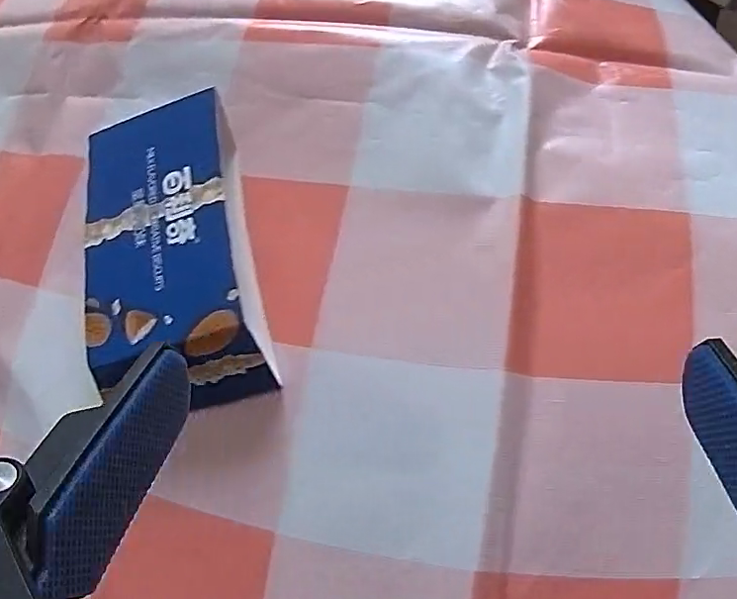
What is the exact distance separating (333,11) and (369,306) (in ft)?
0.403

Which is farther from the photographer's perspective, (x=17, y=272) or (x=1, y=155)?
(x=1, y=155)

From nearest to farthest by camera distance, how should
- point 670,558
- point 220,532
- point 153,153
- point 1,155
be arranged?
point 670,558
point 220,532
point 153,153
point 1,155

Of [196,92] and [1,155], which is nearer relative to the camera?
[196,92]

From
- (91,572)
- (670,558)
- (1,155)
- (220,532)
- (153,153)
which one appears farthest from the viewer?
(1,155)

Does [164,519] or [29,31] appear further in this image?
[29,31]

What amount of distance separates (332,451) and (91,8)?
23.0cm

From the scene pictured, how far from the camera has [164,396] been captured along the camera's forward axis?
0.109 m

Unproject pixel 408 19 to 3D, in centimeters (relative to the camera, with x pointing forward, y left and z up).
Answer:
(21.7, -1.4, 10.7)

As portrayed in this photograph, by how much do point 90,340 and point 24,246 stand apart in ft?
0.241

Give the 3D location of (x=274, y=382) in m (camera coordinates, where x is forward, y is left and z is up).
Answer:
(0.178, 0.028, -0.025)

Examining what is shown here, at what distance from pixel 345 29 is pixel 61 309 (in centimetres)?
15.1

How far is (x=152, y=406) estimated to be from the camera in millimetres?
105

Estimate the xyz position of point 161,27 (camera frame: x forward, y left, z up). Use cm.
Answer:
(23.5, 9.3, 11.3)

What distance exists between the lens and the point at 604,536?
0.486ft

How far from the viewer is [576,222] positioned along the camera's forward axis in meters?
0.179

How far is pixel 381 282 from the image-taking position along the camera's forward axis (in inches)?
7.30

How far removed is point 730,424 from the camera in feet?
0.289

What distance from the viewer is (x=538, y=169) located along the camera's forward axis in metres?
0.188

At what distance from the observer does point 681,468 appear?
0.489 feet

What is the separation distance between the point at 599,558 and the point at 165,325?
0.449 feet

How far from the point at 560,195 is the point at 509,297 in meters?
0.038

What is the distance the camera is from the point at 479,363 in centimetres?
17.1
